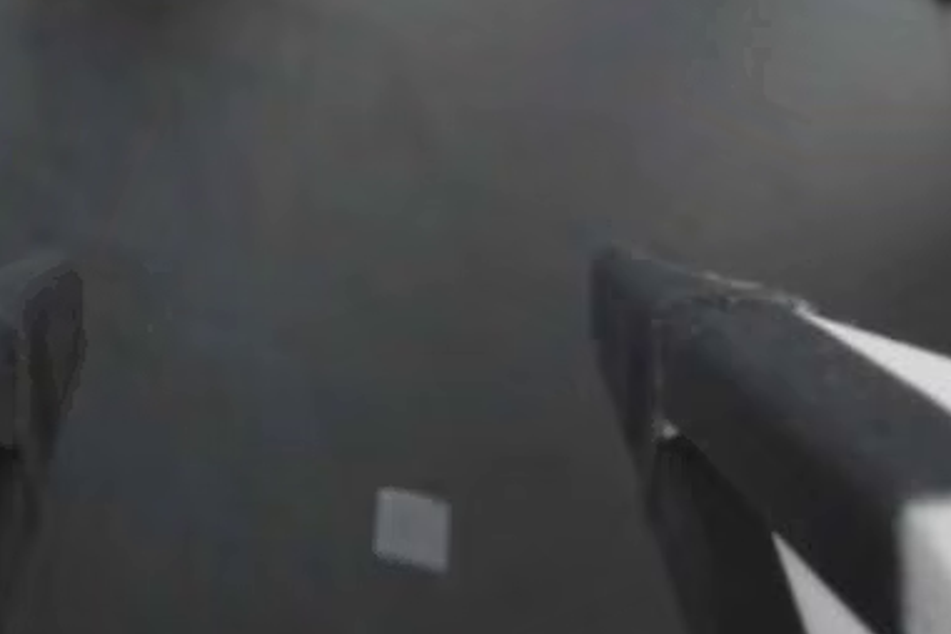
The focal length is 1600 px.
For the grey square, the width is 0.8 inches.
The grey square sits 15.4 inches from the camera.
